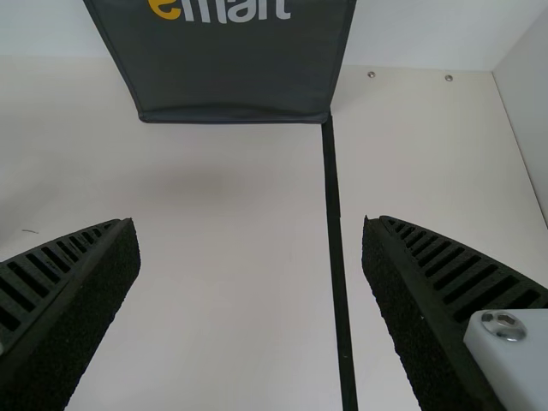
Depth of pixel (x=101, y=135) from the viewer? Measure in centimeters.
Depth: 51 centimeters.

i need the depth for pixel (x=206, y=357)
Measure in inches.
Its depth is about 15 inches.

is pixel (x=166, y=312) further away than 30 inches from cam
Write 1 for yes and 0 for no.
0

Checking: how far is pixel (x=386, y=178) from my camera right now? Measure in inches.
Estimated at 20 inches.

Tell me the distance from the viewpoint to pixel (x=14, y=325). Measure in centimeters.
7 centimeters from the camera.

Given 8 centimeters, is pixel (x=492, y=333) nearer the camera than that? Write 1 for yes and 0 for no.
1

